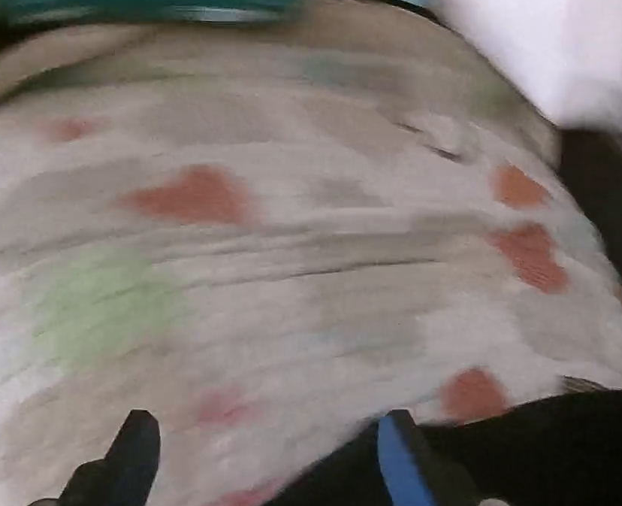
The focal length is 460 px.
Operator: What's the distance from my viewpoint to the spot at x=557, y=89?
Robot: 508 millimetres.
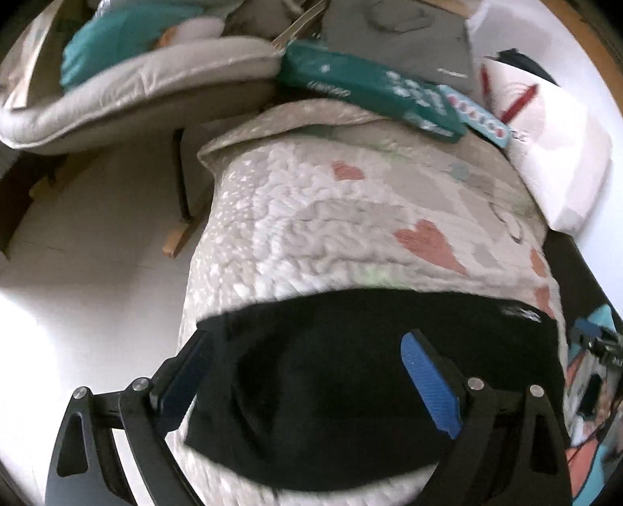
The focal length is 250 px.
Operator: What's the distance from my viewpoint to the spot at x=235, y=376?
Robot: 135 millimetres.
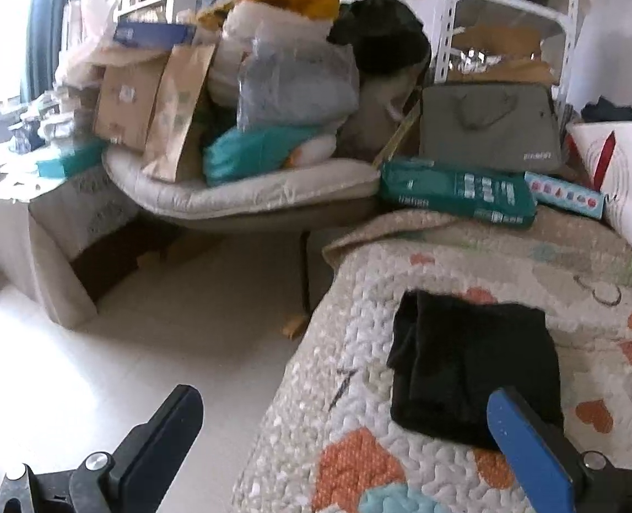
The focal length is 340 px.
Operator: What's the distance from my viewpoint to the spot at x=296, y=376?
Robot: 415 millimetres.
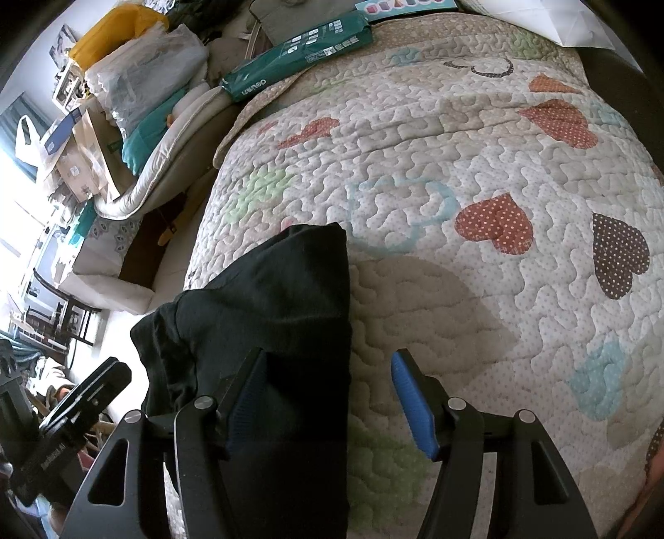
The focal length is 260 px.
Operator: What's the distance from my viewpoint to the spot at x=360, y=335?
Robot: 178 millimetres.
